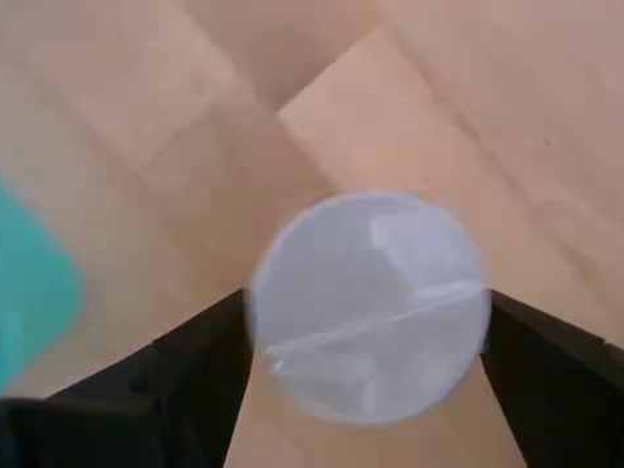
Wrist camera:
Query: What 3D move, in the hand's own frame, puts the fingertips on the white cap near (371,303), in m? A rough figure will do.
Result: Go 0.00 metres left, 0.01 metres up and 0.02 metres back.
